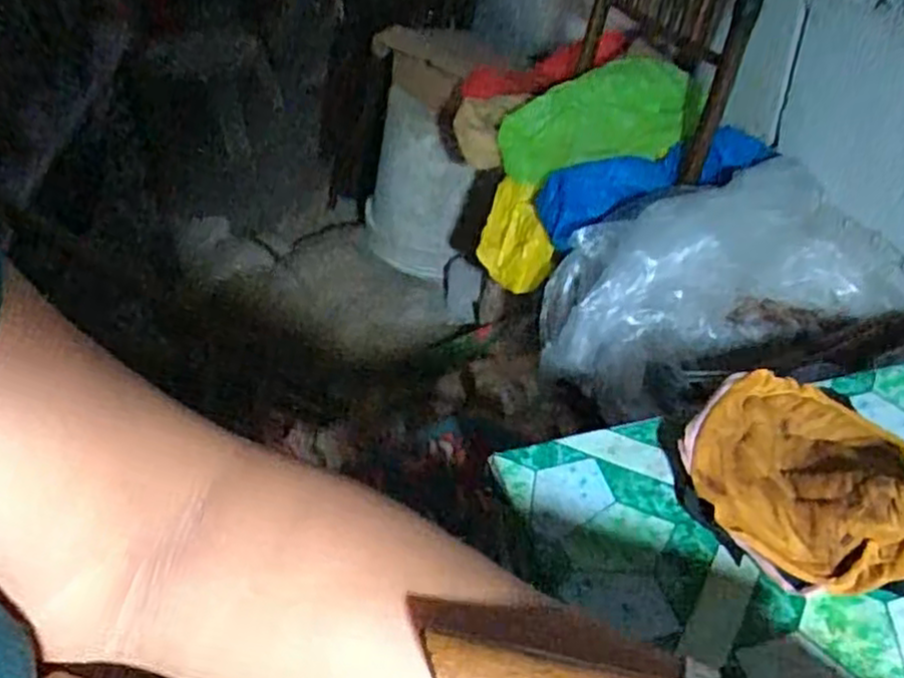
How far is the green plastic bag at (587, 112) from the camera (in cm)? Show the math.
Edges: (497, 138), (701, 94)
Real size ≈ 25.2 cm
Apparent size = √((701 − 497)² + (138 − 94)²) = 209 px
Focal length ≈ 760 px
Distance from the camera = focal length × real size / apparent size = 760 × 25.2 / 209 = 91.6 cm
